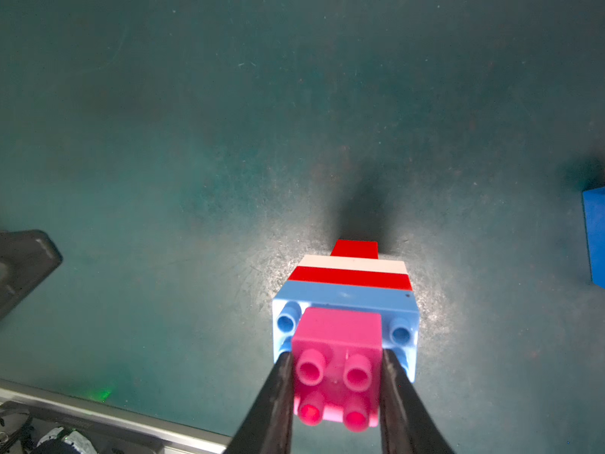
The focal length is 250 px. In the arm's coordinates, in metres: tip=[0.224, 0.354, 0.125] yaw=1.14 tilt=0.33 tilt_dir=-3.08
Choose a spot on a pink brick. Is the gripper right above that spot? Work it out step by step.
Pink brick: at (338, 338)
Where the gripper would land: (328, 369)
Offset right in the image ≈ 0.005 m
Offset up in the image ≈ 0.016 m
Image right, in the arm's axes = (cos(yaw), sin(yaw)) = (cos(1.14), sin(1.14)) = (0.418, 0.909)
Image up, in the arm's axes = (-sin(yaw), cos(yaw)) = (-0.909, 0.418)
Move = offset right × image right + offset up × image up = 0.005 × (0.418, 0.909) + 0.016 × (-0.909, 0.418) = (-0.012, 0.011) m
Goal = tip + move = (0.224, 0.354) + (-0.012, 0.011) = (0.212, 0.365) m
Length of the move = √((-0.012)² + 0.011²) = 0.016 m
Lined up (within 0.02 m)? 0.016 < 0.02, so yes
